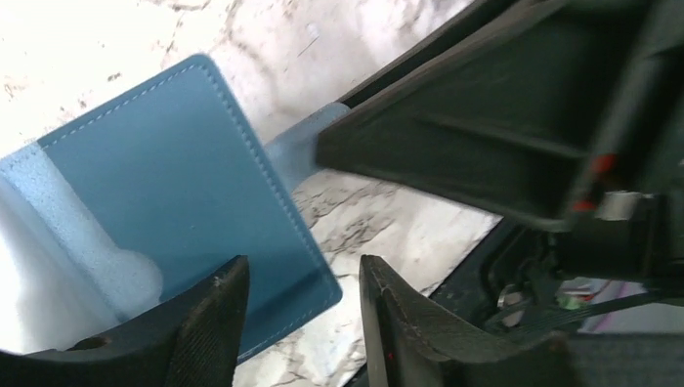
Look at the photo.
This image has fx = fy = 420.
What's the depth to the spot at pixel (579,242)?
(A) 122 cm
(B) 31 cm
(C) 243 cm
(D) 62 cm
B
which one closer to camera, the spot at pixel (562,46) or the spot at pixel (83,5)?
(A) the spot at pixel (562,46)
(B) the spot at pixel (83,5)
A
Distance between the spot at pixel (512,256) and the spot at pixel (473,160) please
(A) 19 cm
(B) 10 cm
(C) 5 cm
A
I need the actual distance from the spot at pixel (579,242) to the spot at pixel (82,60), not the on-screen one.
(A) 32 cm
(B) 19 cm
A
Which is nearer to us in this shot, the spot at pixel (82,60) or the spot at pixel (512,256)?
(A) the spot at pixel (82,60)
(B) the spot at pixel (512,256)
A
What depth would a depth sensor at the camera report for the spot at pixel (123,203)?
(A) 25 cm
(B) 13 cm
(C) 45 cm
B
